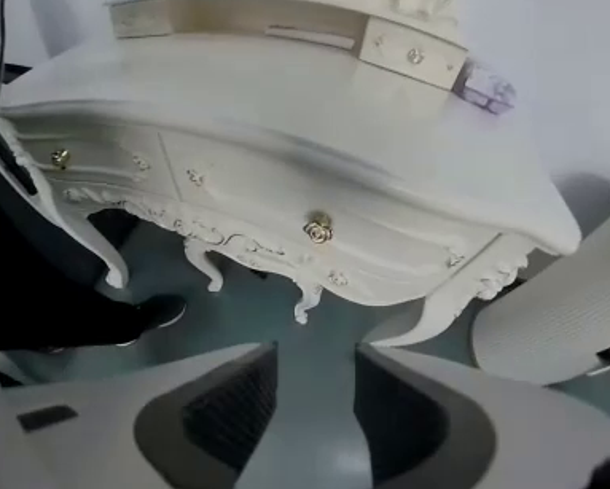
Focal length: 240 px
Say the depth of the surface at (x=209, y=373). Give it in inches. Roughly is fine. 3 inches
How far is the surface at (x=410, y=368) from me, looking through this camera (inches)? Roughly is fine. 3 inches
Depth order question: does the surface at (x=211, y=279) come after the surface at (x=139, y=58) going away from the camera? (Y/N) Y
